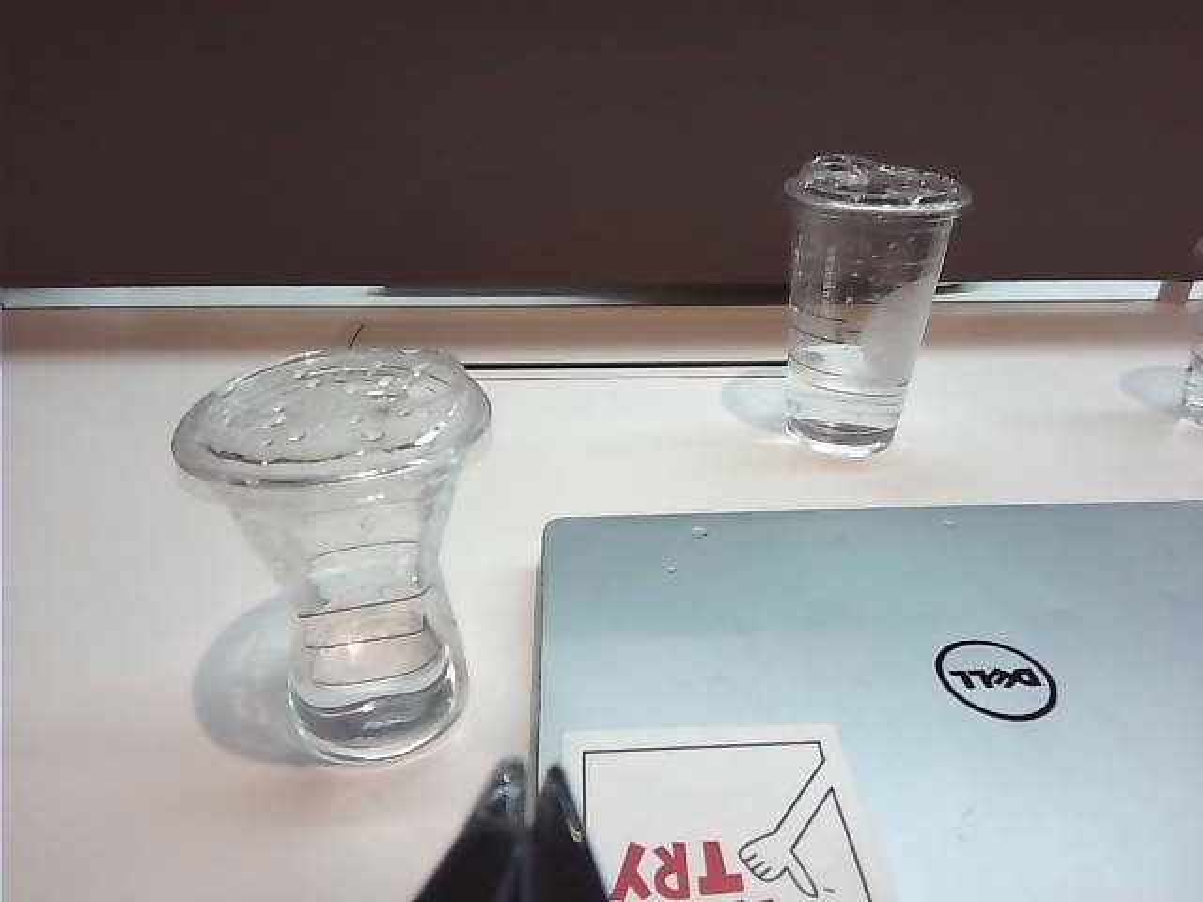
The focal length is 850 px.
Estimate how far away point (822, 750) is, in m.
0.277
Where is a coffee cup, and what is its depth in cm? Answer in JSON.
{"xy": [346, 562], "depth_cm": 25.0}
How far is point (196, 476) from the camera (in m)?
0.231
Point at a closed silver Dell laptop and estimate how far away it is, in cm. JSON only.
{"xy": [884, 658], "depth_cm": 31.5}
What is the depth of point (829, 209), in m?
0.430
